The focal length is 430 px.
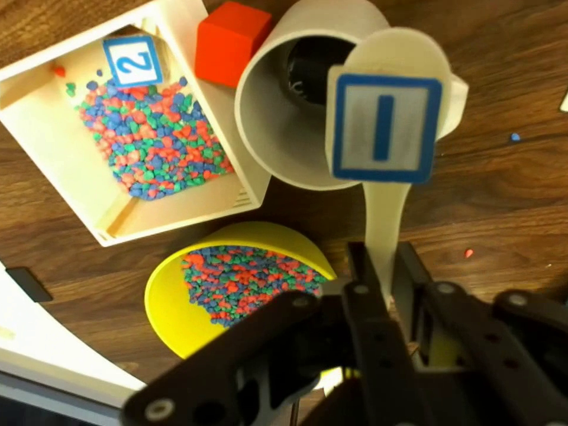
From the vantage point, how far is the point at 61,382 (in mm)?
950

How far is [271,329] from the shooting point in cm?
10.8

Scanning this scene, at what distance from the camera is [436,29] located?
0.863 feet

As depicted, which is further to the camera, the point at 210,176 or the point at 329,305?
the point at 210,176

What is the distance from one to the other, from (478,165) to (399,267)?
196 mm

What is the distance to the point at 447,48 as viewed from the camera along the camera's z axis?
268mm

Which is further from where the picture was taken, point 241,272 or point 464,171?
point 241,272

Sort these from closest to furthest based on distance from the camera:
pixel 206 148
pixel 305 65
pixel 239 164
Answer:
1. pixel 305 65
2. pixel 239 164
3. pixel 206 148

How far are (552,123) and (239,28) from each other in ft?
0.70

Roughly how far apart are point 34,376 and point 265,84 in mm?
979

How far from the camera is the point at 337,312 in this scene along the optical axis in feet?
0.41

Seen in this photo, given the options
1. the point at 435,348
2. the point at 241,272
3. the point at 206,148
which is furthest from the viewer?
the point at 241,272

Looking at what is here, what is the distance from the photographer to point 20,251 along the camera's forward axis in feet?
1.46

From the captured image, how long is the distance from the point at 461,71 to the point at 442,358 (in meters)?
0.22

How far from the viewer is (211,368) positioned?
9.5 cm

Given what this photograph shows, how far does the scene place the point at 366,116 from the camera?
0.401ft

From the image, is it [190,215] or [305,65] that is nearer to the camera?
[305,65]

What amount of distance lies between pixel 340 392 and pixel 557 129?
279mm

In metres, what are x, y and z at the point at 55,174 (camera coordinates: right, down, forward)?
(-0.153, -0.026, 0.300)

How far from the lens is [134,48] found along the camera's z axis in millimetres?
264

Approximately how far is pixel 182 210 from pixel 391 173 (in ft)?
0.71

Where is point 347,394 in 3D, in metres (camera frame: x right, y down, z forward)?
(0.013, 0.037, 0.088)

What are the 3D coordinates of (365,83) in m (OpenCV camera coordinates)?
(0.023, -0.036, 0.119)
